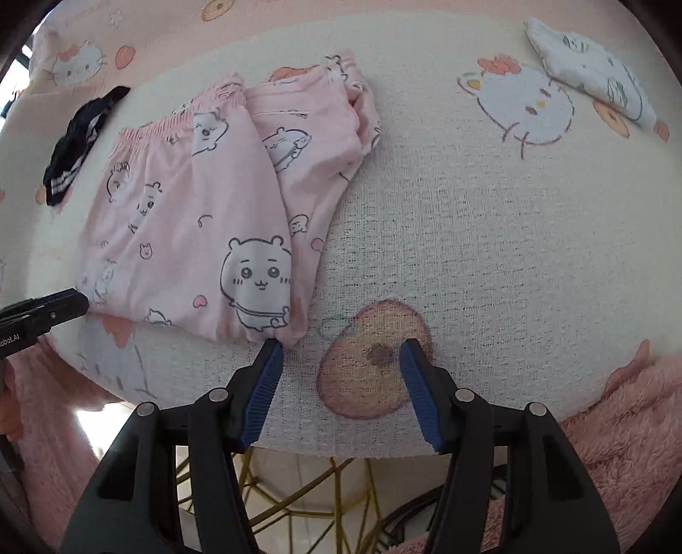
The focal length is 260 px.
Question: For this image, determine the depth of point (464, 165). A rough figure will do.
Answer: 14 cm

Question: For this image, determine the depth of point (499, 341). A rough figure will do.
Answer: 12 cm

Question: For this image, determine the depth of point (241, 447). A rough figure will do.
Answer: 6 cm

